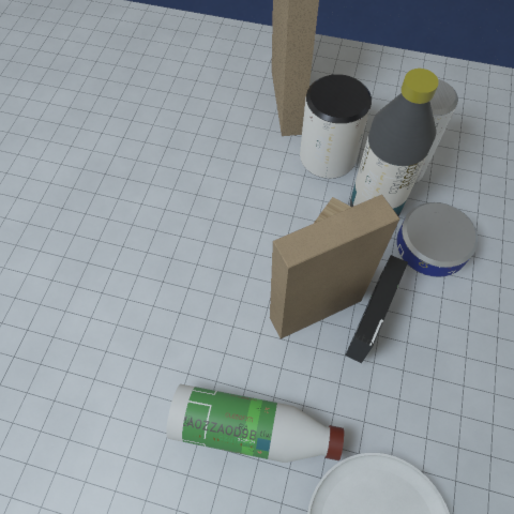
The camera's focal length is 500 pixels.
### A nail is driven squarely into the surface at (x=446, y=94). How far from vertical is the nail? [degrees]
0 degrees

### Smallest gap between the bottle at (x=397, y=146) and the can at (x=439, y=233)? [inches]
0.4 inches

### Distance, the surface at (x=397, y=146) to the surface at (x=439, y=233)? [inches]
5.4 inches

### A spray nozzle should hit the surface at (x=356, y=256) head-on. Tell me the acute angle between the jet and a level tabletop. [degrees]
0 degrees

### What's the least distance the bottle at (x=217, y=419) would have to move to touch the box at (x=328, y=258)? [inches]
2.9 inches

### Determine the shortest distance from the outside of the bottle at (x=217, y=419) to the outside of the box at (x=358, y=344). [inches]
3.0 inches

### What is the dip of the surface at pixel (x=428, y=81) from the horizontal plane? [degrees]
0 degrees

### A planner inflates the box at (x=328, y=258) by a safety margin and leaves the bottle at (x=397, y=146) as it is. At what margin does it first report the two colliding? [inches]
3.2 inches

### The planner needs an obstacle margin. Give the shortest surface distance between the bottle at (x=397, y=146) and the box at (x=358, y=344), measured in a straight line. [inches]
2.7 inches

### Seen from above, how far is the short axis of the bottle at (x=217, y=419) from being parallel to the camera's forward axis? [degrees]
11 degrees

